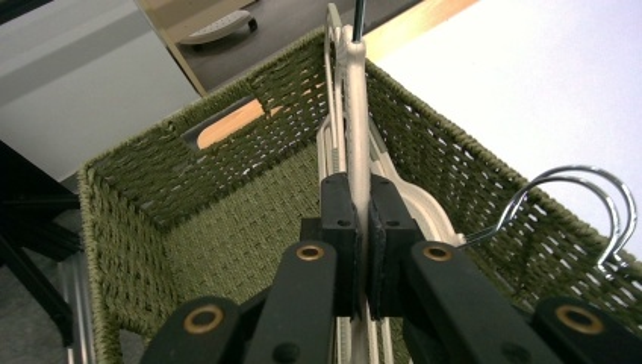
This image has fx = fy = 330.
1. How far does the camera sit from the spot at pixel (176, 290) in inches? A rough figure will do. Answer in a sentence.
The camera sees the spot at pixel (176, 290) at a depth of 13 inches.
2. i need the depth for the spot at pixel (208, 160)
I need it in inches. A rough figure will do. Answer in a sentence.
The spot at pixel (208, 160) appears at a camera distance of 13 inches.
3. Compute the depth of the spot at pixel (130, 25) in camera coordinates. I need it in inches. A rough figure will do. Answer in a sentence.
The distance between the lens and the spot at pixel (130, 25) is 44 inches.
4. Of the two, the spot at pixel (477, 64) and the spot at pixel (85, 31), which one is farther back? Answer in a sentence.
Between the spot at pixel (477, 64) and the spot at pixel (85, 31), the one lying at greater depth is the spot at pixel (85, 31).
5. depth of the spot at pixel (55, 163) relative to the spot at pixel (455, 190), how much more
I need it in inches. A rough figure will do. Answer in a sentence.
The range offset of the spot at pixel (55, 163) beyond the spot at pixel (455, 190) is 38 inches.
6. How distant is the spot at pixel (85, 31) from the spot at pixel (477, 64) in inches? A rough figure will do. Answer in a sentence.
In the real scene, the spot at pixel (477, 64) and the spot at pixel (85, 31) are separated by 48 inches, point to point.
